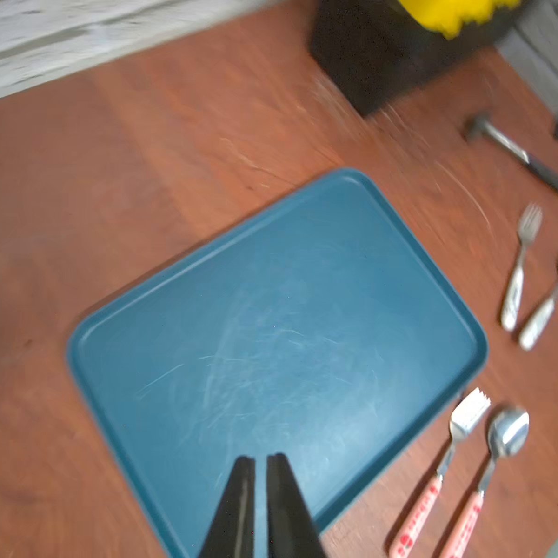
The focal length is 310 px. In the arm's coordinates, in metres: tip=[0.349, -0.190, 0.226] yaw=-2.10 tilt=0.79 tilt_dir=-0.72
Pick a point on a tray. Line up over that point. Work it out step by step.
Tray: pixel (305, 340)
Going straight down, the gripper lands at: (222, 413)
Error right in the picture ≈ 0.087 m
Error up in the picture ≈ 0.067 m
Picture right, in the arm's axes = (cos(yaw), sin(yaw)) = (cos(-2.10), sin(-2.10)) = (-0.505, -0.863)
Picture up, in the arm's axes = (-sin(yaw), cos(yaw)) = (0.863, -0.505)
Move = error right × picture right + error up × picture up = 0.087 × (-0.505, -0.863) + 0.067 × (0.863, -0.505) = (0.014, -0.109) m
New position = tip + move = (0.349, -0.190) + (0.014, -0.109) = (0.363, -0.299) m
Length of the move = √(0.014² + (-0.109)²) = 0.110 m
Already lined up (within 0.02 m)? 0.110 ≥ 0.02, so no
